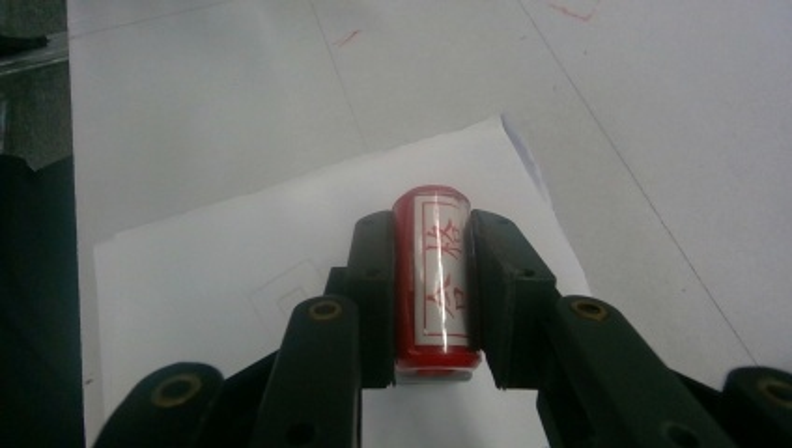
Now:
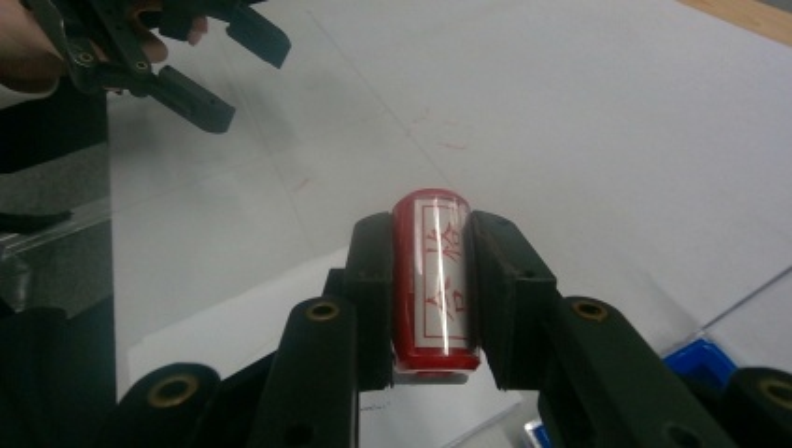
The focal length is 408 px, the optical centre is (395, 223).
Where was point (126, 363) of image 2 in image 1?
[91, 262]
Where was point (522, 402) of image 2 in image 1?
hidden
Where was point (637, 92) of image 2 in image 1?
out of view
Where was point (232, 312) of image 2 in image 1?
[243, 215]
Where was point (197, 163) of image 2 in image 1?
out of view
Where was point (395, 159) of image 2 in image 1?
[486, 21]
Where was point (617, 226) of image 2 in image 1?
out of view
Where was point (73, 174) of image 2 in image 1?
out of view
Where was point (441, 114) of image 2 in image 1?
out of view
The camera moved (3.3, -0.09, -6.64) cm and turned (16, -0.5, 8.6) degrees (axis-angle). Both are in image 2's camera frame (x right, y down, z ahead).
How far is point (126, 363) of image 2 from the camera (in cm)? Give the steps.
Same point in image 1: (91, 262)
Lens distortion: small
With the camera's turn undone = (91, 262) rotated by (-16, 0.5, -8.6) degrees = (89, 433)
Parallax in y = 433 - 363 = 70 px
Pixels from centre = 433 - 223 = 210 px
Depth = (focal length × move down - pixels from centre × move ahead) / parallax = (408 × (-0.09) - 210 × (-6.64)) / 70 = (-36.72 - (-1394.4)) / 70 = 1357.68 / 70 = 19.4 cm
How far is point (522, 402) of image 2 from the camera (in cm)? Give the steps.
Same point in image 1: hidden, so can't triangulate
Depth ≈ 16.7 cm
